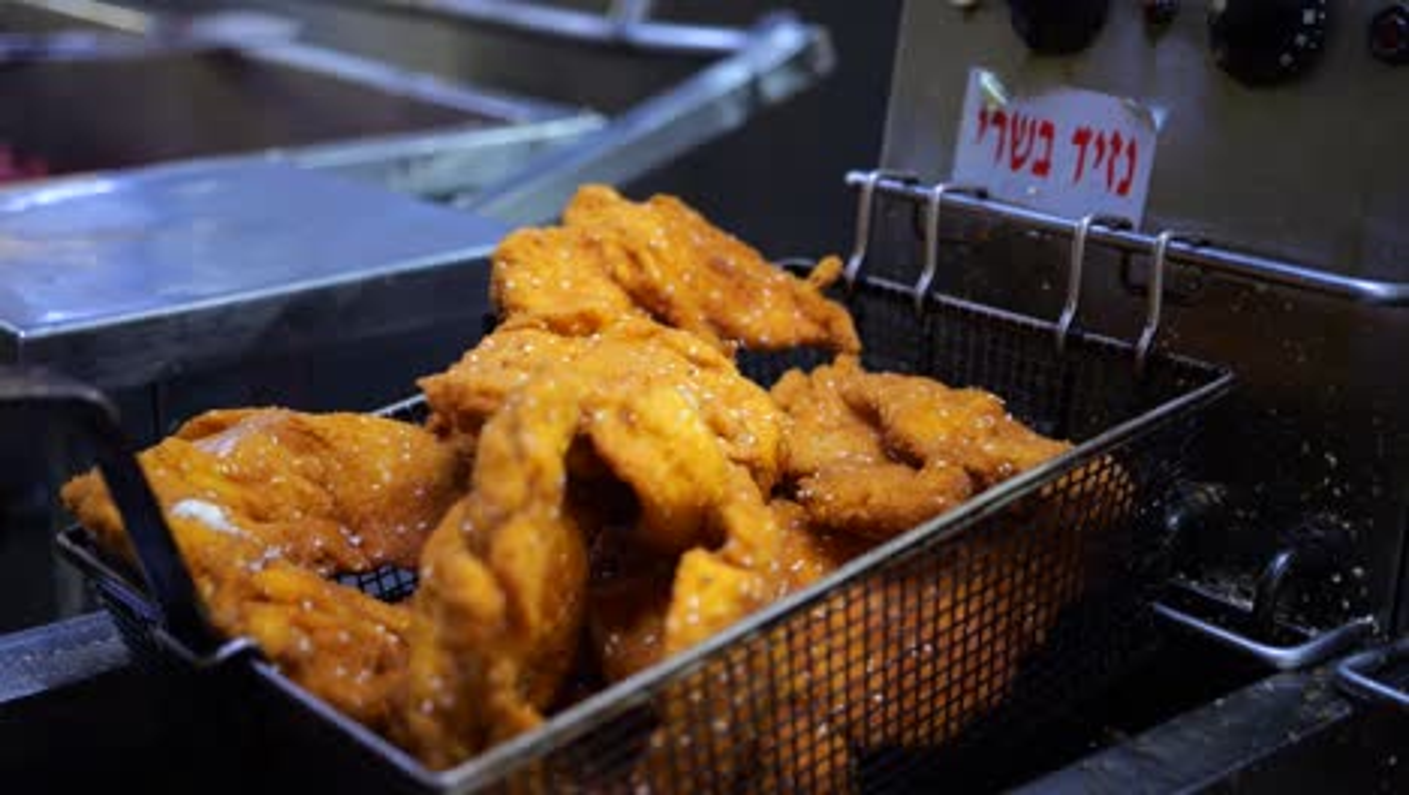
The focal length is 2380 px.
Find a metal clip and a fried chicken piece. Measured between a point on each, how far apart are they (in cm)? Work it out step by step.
Metal clip: pixel (1157, 293), depth ~ 93.1 cm
Fried chicken piece: pixel (543, 543), depth ~ 73.3 cm
Gap across the image ~ 24.2 cm
Depth gap = 93.1 - 73.3 = 19.8 cm
Straight-line distance = sqrt(gap across the image**2 + depth gap**2) = sqrt(24.2**2 + 19.8**2) = 31.3 cm
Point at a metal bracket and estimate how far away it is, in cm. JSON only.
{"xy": [1262, 648], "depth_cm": 86.7}
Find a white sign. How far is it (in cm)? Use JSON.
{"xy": [1058, 149], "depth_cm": 99.1}
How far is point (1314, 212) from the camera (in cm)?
89.7
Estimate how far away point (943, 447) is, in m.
0.862
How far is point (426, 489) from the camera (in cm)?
85.1
